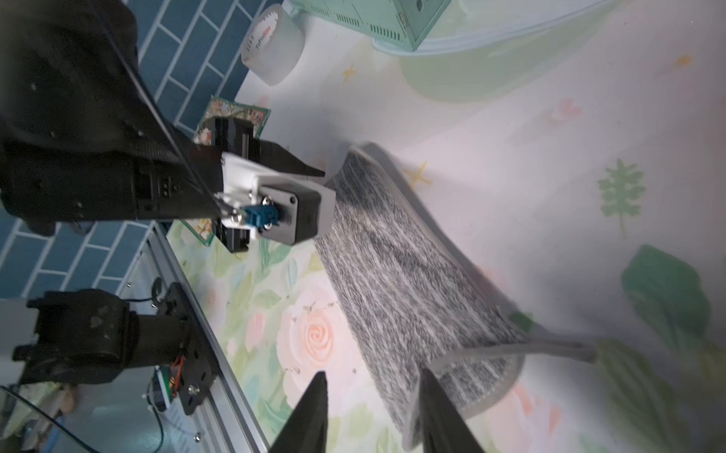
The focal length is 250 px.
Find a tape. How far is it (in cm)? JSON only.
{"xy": [271, 43], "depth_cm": 36.9}
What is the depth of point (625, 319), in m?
0.142
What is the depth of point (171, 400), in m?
0.355
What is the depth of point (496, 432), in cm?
16.1
